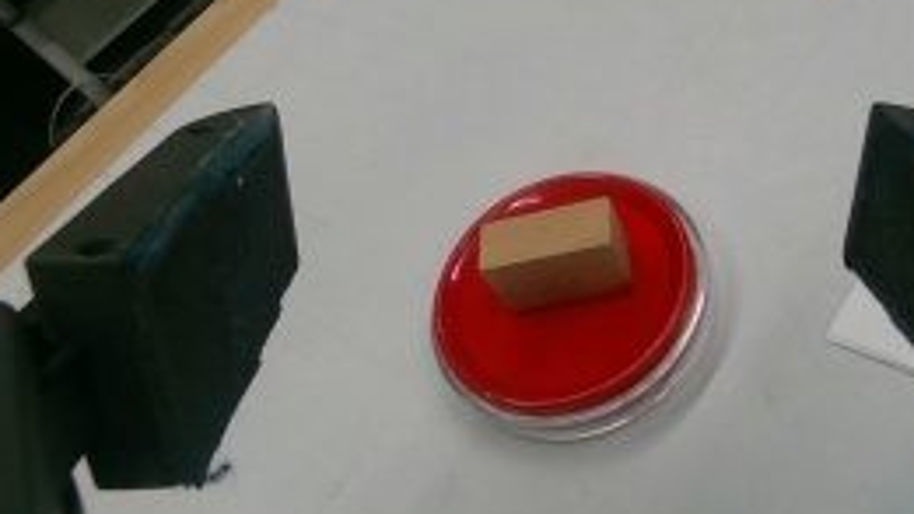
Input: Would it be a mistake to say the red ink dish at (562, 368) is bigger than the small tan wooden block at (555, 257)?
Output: No
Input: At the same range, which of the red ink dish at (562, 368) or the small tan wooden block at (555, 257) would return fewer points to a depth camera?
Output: The small tan wooden block
